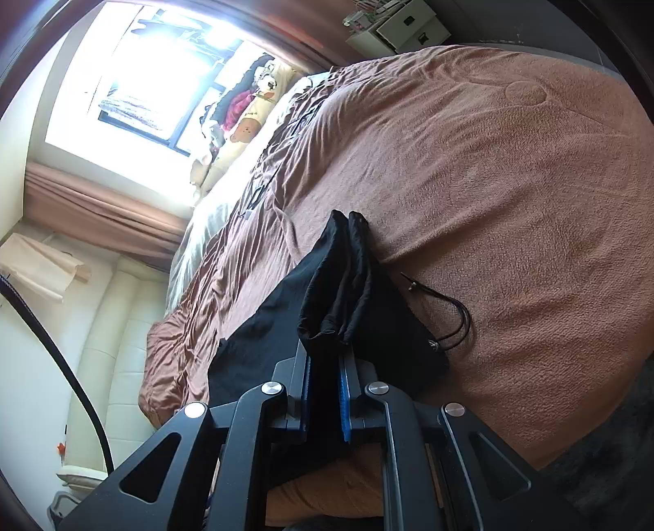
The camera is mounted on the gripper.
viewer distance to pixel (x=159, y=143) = 179.0 cm
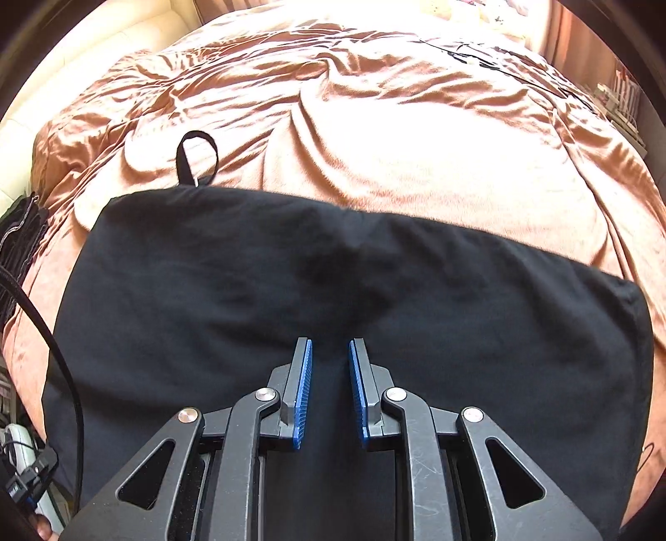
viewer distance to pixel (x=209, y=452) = 6.2 cm
